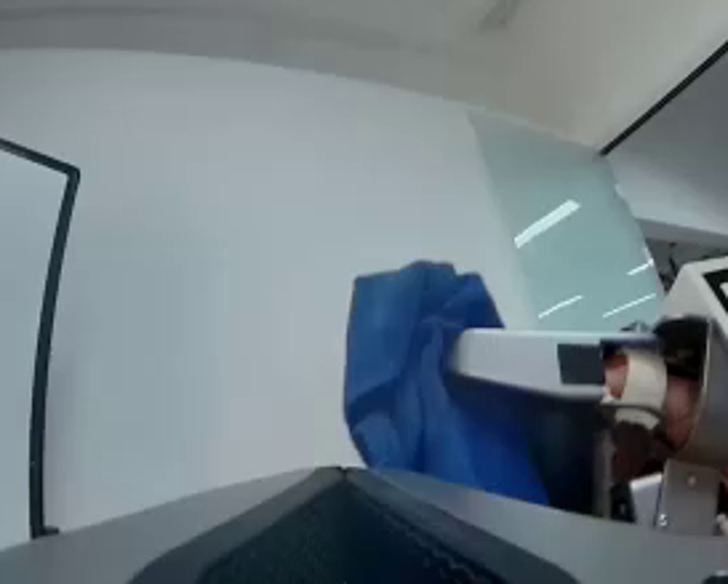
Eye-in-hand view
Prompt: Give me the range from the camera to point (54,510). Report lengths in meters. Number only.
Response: 0.679

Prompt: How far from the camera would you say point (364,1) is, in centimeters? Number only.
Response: 195.1

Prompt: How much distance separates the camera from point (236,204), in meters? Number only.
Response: 1.151

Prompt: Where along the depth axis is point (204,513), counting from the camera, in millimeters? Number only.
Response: 78

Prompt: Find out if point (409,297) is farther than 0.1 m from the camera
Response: yes

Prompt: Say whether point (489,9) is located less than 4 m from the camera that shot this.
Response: yes

